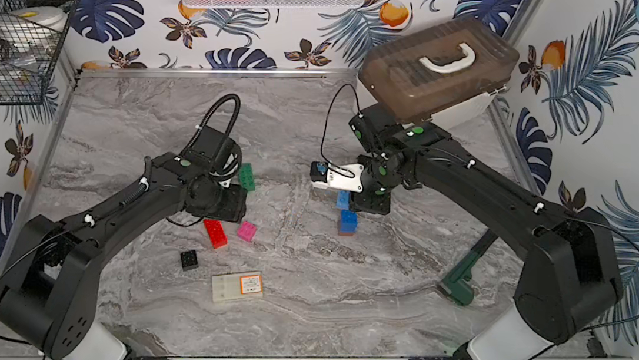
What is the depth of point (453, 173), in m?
0.57
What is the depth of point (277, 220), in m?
0.96
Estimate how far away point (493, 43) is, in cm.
100.1
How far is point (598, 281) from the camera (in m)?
0.47
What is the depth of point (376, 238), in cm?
93.4
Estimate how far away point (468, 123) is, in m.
1.12
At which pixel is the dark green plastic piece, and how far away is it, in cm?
(456, 283), 85.7 cm
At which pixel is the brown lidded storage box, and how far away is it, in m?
(415, 75), 0.944 m
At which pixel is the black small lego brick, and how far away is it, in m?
(189, 259), 0.885 m
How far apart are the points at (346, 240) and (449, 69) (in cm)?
43.1
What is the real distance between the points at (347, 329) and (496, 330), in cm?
30.0
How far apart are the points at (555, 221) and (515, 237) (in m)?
0.04
